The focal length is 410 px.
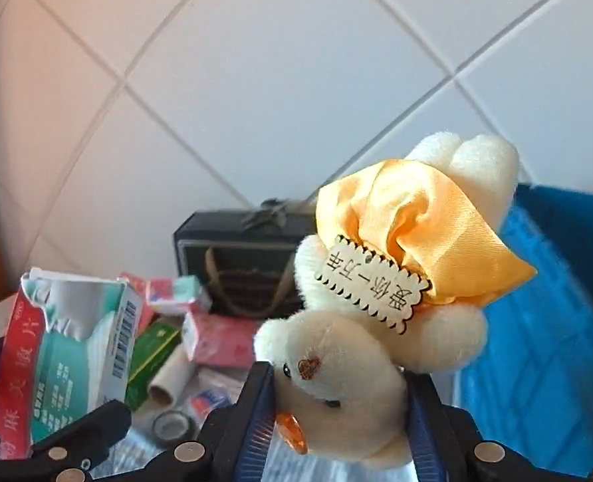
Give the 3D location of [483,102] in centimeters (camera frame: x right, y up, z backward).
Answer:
(30.4, 23.5, -60.4)

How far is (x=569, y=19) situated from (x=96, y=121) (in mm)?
880

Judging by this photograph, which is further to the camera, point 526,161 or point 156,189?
point 156,189

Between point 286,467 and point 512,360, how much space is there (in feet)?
0.946

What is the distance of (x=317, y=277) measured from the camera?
0.398ft

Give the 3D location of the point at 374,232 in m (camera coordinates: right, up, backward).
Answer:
(0.022, 0.002, -0.114)

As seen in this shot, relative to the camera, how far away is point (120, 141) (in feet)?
2.357

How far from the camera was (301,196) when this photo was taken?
714 millimetres

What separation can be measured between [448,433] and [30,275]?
0.631 ft

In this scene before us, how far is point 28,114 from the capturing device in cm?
71.8

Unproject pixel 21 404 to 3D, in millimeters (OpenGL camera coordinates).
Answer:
(-125, -69, -143)

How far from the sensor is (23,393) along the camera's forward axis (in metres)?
0.145

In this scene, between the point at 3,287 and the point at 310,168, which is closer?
the point at 310,168

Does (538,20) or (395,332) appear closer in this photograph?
(395,332)

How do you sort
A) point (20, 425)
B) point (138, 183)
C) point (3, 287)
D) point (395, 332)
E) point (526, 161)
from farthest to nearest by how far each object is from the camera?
point (3, 287), point (138, 183), point (526, 161), point (20, 425), point (395, 332)

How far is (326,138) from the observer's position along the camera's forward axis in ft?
2.197

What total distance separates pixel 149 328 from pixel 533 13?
80.8 centimetres

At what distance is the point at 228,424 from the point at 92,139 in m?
0.784

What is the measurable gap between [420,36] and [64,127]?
68.9 centimetres

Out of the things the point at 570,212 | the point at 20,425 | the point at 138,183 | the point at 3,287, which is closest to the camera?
the point at 20,425

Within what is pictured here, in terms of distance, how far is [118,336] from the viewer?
16.2 centimetres

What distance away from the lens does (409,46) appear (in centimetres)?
59.1

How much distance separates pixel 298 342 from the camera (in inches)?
4.05
